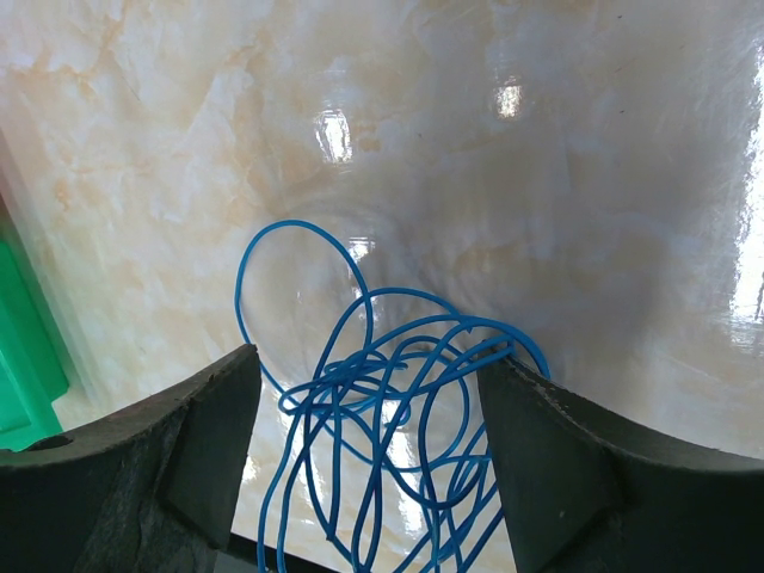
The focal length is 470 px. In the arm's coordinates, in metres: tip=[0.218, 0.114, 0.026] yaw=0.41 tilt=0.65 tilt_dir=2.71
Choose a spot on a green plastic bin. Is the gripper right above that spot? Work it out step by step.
Green plastic bin: pixel (32, 379)
Spot straight below the gripper: (391, 332)
Gap right in the picture ≈ -0.207 m
Gap up in the picture ≈ -0.069 m
Picture right, in the arm's axes = (cos(yaw), sin(yaw)) = (cos(0.41), sin(0.41)) = (0.917, 0.399)
Picture up, in the arm's axes = (-sin(yaw), cos(yaw)) = (-0.399, 0.917)
Move = gap right × picture right + gap up × picture up = -0.207 × (0.917, 0.399) + (-0.069) × (-0.399, 0.917) = (-0.162, -0.146) m
Target = tip + move = (0.218, 0.114) + (-0.162, -0.146) = (0.056, -0.032) m
Distance to move = √((-0.162)² + (-0.146)²) = 0.218 m
Lined up (within 0.02 m)? 0.218 ≥ 0.02, so no
